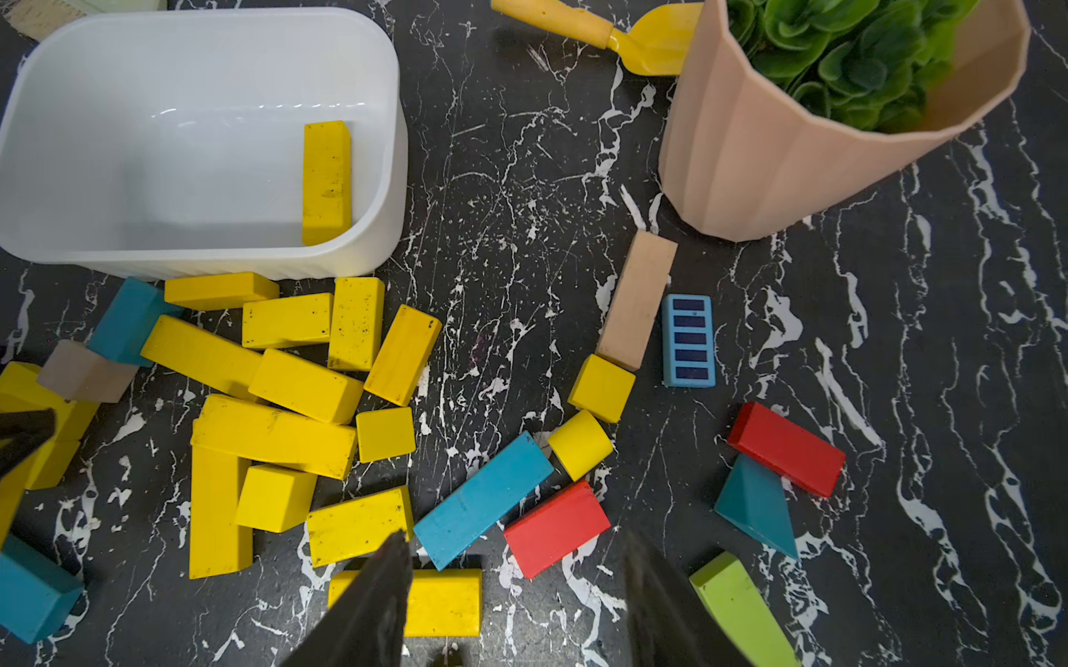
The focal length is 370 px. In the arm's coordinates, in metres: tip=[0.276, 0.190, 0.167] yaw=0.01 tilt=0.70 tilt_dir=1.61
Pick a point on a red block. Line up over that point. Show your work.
Red block: at (561, 524)
Going straight down, the gripper lands at: (526, 484)
Offset right in the image ≈ 0.022 m
Offset up in the image ≈ -0.022 m
Image right, in the arm's axes = (cos(yaw), sin(yaw)) = (cos(0.01), sin(0.01)) = (1.000, 0.010)
Image up, in the arm's axes = (-sin(yaw), cos(yaw)) = (-0.010, 1.000)
Move = offset right × image right + offset up × image up = 0.022 × (1.000, 0.010) + (-0.022) × (-0.010, 1.000) = (0.022, -0.022) m
New position = tip + move = (0.276, 0.190) + (0.022, -0.022) = (0.298, 0.168) m
Length of the move = √(0.022² + (-0.022)²) = 0.031 m
Lined up to begin with (within 0.02 m)? 0.031 ≥ 0.02, so no
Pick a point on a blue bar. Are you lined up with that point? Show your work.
Blue bar: at (513, 473)
Going straight down, the gripper lands at: (526, 484)
Offset right in the image ≈ -0.008 m
Offset up in the image ≈ 0.005 m
Image right, in the arm's axes = (cos(yaw), sin(yaw)) = (cos(0.01), sin(0.01)) = (1.000, 0.010)
Image up, in the arm's axes = (-sin(yaw), cos(yaw)) = (-0.010, 1.000)
Move = offset right × image right + offset up × image up = -0.008 × (1.000, 0.010) + 0.005 × (-0.010, 1.000) = (-0.008, 0.005) m
New position = tip + move = (0.276, 0.190) + (-0.008, 0.005) = (0.268, 0.195) m
Length of the move = √((-0.008)² + 0.005²) = 0.009 m
Lined up (within 0.02 m)? 0.009 < 0.02, so yes
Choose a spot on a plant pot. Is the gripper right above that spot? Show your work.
Plant pot: at (758, 163)
Going straight down, the gripper lands at: (526, 484)
Offset right in the image ≈ 0.120 m
Offset up in the image ≈ 0.153 m
Image right, in the arm's axes = (cos(yaw), sin(yaw)) = (cos(0.01), sin(0.01)) = (1.000, 0.010)
Image up, in the arm's axes = (-sin(yaw), cos(yaw)) = (-0.010, 1.000)
Move = offset right × image right + offset up × image up = 0.120 × (1.000, 0.010) + 0.153 × (-0.010, 1.000) = (0.118, 0.154) m
New position = tip + move = (0.276, 0.190) + (0.118, 0.154) = (0.394, 0.344) m
Length of the move = √(0.118² + 0.154²) = 0.194 m
Lined up (within 0.02 m)? 0.194 ≥ 0.02, so no
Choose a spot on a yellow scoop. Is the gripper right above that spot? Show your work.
Yellow scoop: at (654, 47)
Going straight down, the gripper lands at: (526, 484)
Offset right in the image ≈ 0.104 m
Offset up in the image ≈ 0.312 m
Image right, in the arm's axes = (cos(yaw), sin(yaw)) = (cos(0.01), sin(0.01)) = (1.000, 0.010)
Image up, in the arm's axes = (-sin(yaw), cos(yaw)) = (-0.010, 1.000)
Move = offset right × image right + offset up × image up = 0.104 × (1.000, 0.010) + 0.312 × (-0.010, 1.000) = (0.101, 0.313) m
New position = tip + move = (0.276, 0.190) + (0.101, 0.313) = (0.377, 0.503) m
Length of the move = √(0.101² + 0.313²) = 0.329 m
Lined up (within 0.02 m)? 0.329 ≥ 0.02, so no
